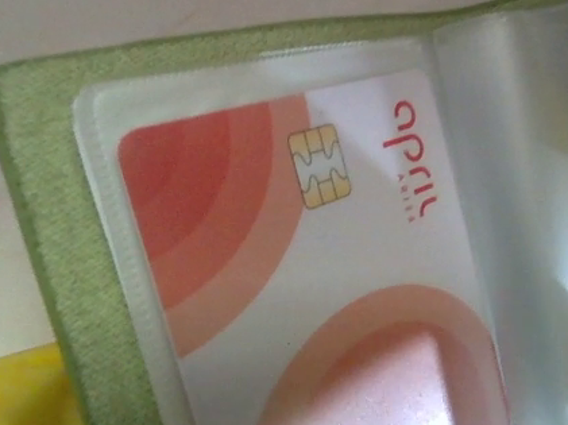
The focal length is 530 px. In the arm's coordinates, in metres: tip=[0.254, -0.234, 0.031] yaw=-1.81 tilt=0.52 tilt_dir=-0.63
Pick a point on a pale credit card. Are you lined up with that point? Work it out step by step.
Pale credit card: at (279, 240)
Where the gripper would land: (369, 355)
Gap right in the picture ≈ -0.017 m
Gap up in the picture ≈ 0.023 m
Picture right, in the arm's axes = (cos(yaw), sin(yaw)) = (cos(-1.81), sin(-1.81)) = (-0.237, -0.972)
Picture up, in the arm's axes = (-sin(yaw), cos(yaw)) = (0.972, -0.237)
Move = gap right · picture right + gap up · picture up = -0.017 · (-0.237, -0.972) + 0.023 · (0.972, -0.237) = (0.026, 0.011) m
Goal = tip + move = (0.254, -0.234) + (0.026, 0.011) = (0.280, -0.223) m
Length of the move = √(0.026² + 0.011²) = 0.028 m
Lined up (within 0.02 m)? 0.028 ≥ 0.02, so no
